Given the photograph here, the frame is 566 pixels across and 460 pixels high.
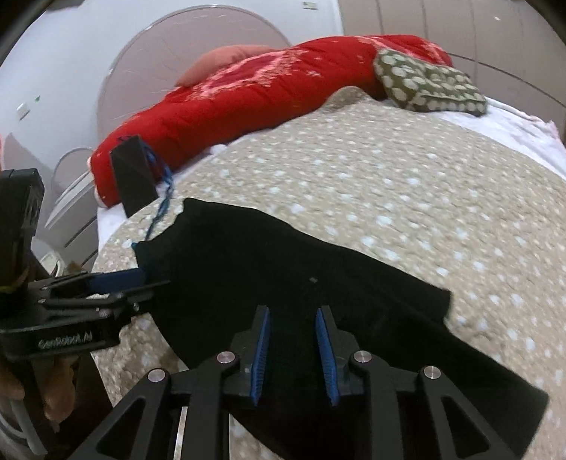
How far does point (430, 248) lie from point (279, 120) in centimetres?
44.0

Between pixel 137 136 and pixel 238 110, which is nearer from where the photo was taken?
pixel 137 136

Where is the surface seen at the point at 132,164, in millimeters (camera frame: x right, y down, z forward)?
(-286, -133, 363)

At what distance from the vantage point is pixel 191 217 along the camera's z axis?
0.253 meters

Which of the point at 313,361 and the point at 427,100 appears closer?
the point at 313,361

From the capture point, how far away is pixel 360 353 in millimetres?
71

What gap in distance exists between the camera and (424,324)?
10.9 cm

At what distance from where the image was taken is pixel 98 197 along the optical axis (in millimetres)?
369

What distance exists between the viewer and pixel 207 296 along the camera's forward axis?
176 mm

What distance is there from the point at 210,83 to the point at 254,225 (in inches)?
26.40

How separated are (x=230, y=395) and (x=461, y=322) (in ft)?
0.589

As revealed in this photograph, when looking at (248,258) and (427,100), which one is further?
(427,100)

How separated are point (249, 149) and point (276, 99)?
0.565 ft

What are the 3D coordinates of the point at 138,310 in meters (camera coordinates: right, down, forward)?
(-0.097, 0.051, 0.125)

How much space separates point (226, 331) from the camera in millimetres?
153

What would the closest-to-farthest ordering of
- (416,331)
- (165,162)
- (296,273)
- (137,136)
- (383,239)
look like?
(416,331) < (296,273) < (383,239) < (137,136) < (165,162)

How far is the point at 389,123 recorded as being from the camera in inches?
16.70

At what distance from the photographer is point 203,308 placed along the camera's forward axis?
0.560 ft

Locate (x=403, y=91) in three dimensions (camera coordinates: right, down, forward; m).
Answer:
(0.310, -0.377, 0.469)

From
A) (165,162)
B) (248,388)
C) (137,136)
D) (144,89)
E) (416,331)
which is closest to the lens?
(248,388)

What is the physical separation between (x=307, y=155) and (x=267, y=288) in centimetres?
26.8

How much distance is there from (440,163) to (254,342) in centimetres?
36.2

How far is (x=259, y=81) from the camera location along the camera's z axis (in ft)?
1.567
